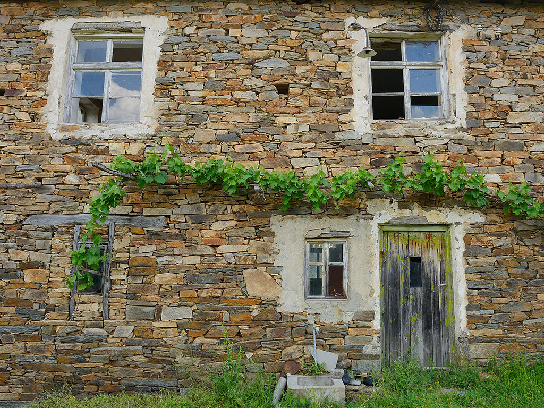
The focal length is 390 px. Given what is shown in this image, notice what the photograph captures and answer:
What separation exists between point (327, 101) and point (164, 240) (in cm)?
269

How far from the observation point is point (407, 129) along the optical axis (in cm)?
493

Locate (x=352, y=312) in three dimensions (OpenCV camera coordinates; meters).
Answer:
(0.96, 1.29, 4.62)

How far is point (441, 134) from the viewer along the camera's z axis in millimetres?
4922

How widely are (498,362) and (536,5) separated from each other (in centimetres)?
464

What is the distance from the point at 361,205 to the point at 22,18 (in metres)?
5.05

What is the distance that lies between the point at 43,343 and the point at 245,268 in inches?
99.5

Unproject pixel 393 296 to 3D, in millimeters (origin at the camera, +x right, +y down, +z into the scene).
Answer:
(1495, 1141, 4785)

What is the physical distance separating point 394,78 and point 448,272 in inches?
107

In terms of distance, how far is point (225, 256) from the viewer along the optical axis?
4711mm

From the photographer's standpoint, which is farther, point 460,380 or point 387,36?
point 387,36

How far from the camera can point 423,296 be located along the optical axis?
479cm

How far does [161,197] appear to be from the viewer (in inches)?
189

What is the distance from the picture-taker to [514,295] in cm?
468

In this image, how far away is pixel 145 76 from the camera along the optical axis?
5.01 metres

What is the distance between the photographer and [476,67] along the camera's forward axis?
16.5 feet

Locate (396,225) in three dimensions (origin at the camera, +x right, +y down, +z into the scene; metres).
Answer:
(1.54, 0.27, 4.80)

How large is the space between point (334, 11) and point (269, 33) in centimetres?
92

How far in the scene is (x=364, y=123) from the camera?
495 centimetres
